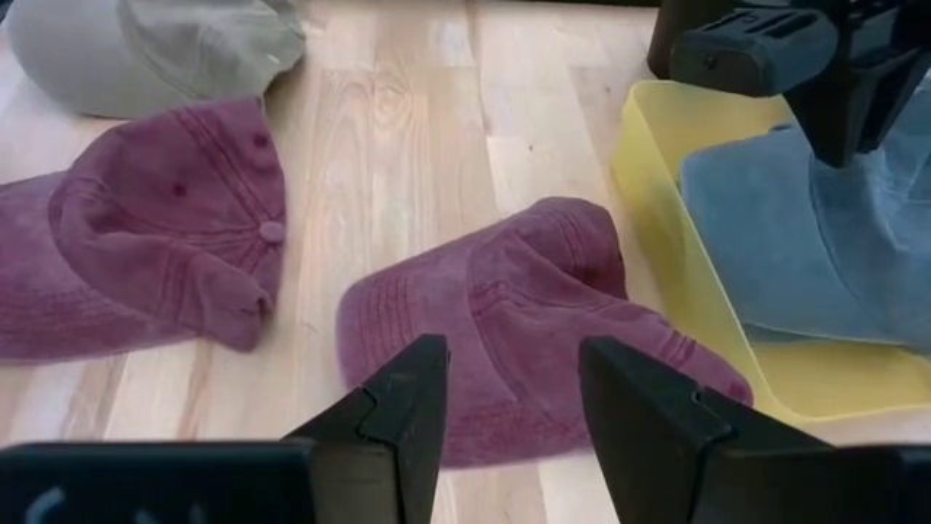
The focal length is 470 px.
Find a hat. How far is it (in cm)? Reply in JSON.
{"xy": [121, 296], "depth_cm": 26.2}
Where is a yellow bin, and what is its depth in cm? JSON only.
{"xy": [819, 380], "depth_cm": 30.9}
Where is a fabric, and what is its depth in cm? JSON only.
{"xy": [127, 58], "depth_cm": 35.9}
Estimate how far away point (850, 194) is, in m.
0.26
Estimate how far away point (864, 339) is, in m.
0.30
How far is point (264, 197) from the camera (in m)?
0.34
